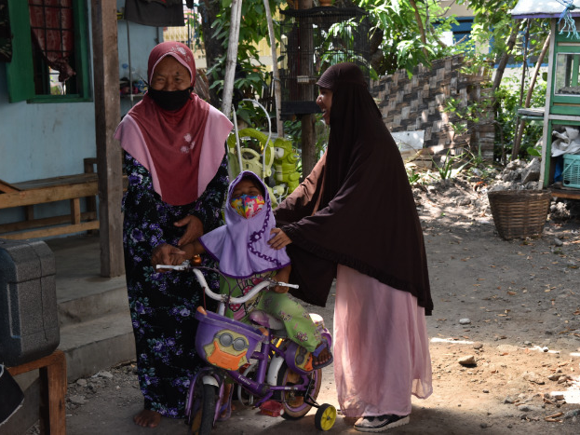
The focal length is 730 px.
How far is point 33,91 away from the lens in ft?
22.4

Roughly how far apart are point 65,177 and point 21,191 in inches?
47.3

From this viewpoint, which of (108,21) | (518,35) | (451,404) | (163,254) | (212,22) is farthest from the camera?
(518,35)

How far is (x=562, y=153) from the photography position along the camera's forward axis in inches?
356

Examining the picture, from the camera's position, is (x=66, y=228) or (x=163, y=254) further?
(x=66, y=228)

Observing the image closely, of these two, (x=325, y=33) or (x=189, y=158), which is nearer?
(x=189, y=158)

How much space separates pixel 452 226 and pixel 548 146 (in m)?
1.53

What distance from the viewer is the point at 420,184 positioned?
35.5 feet

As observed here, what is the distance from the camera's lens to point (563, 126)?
9102 mm

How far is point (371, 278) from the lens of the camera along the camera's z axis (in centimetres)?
374

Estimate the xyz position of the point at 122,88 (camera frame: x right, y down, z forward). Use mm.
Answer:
(-1808, -1386, 7878)

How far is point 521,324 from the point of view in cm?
573

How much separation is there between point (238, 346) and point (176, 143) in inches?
40.7

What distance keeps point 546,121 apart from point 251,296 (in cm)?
676

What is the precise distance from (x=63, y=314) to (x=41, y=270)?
8.87ft

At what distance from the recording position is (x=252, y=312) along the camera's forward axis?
3647mm

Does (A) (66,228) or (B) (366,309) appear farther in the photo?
(A) (66,228)

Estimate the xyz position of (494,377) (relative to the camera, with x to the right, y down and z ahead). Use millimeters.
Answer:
(1300, 1016, 4650)

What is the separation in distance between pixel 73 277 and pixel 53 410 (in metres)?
3.13

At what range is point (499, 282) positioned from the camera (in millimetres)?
6920

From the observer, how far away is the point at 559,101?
9.04 metres

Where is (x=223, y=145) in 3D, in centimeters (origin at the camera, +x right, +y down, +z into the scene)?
(-34, -36, 372)

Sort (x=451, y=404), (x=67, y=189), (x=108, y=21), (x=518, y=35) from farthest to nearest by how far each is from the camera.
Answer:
(x=518, y=35), (x=67, y=189), (x=108, y=21), (x=451, y=404)
